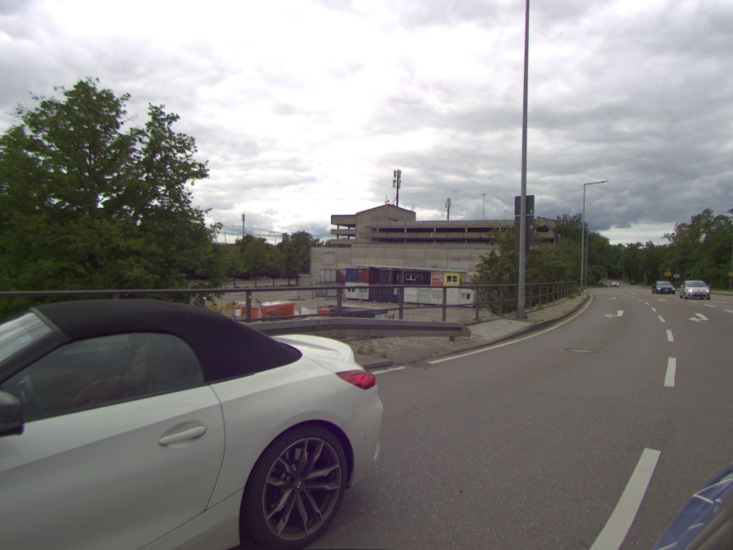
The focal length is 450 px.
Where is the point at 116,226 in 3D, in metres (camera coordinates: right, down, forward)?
(-9.51, -1.76, 16.78)

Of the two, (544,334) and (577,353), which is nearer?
(577,353)

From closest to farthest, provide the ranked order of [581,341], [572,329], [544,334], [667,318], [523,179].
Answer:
1. [581,341]
2. [544,334]
3. [572,329]
4. [523,179]
5. [667,318]

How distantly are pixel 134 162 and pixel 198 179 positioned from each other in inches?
92.1

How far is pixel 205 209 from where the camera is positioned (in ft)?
64.9

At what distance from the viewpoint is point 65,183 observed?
52.1 feet

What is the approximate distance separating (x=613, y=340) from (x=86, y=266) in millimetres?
17426

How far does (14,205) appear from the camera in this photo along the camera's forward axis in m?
16.1

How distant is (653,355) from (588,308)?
46.9 feet

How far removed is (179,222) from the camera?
17.6 metres

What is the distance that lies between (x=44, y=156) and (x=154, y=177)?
3.92 m

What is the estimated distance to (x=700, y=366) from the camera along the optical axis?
7.86 meters

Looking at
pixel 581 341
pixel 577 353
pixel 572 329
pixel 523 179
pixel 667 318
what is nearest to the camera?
pixel 577 353

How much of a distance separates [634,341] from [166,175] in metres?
17.2

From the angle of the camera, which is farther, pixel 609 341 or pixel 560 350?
pixel 609 341

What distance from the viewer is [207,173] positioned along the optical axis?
17.7 m

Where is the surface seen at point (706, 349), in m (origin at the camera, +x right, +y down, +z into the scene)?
(7.12, 1.50, 9.95)

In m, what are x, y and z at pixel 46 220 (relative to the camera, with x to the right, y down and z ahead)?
(-10.83, -1.76, 14.83)

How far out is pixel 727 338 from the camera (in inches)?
462

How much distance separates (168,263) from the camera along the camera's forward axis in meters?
17.7

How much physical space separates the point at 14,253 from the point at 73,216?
7.90ft

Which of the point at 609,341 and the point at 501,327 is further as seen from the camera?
the point at 501,327

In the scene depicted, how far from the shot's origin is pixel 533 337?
11489mm
